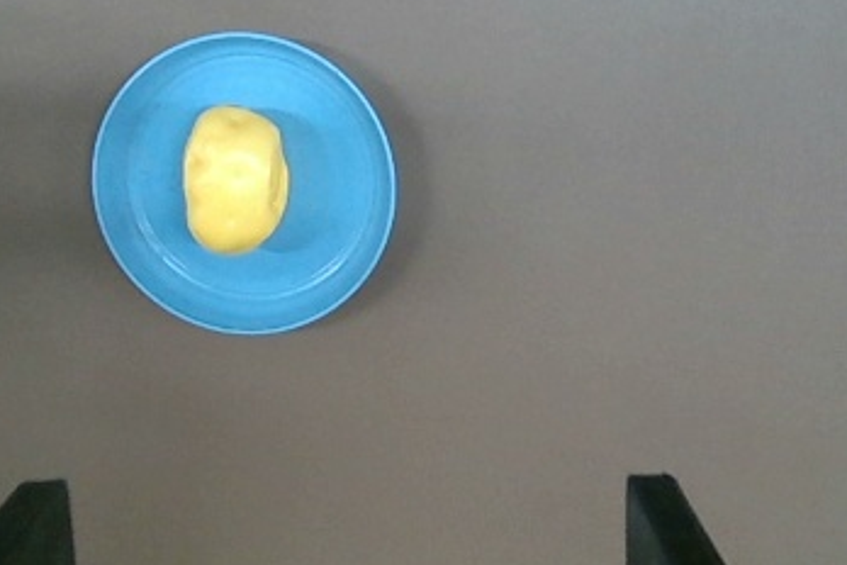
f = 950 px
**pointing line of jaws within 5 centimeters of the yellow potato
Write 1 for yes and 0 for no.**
0

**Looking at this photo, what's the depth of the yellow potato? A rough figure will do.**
I'd say 56 centimeters.

